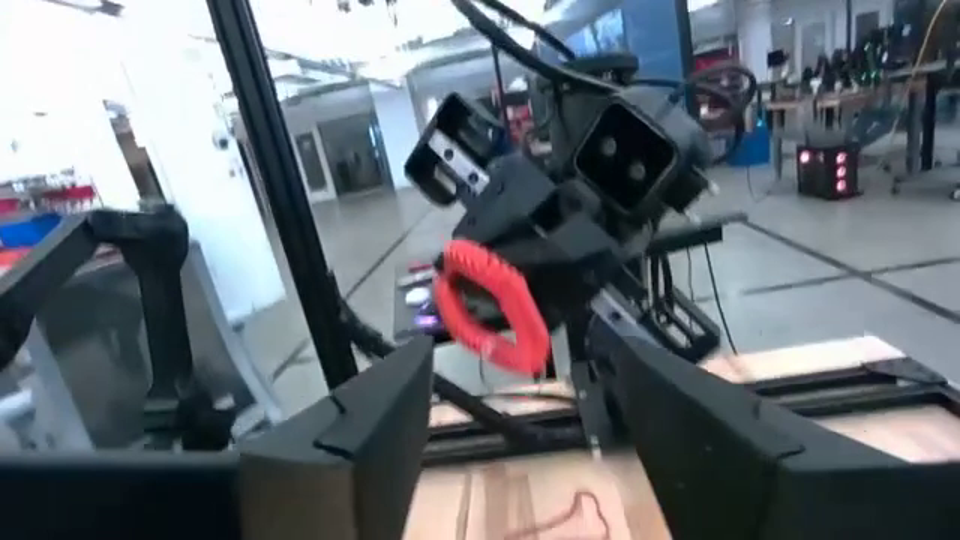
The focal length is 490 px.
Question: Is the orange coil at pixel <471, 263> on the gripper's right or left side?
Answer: left

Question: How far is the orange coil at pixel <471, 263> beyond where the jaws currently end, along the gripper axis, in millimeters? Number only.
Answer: 69

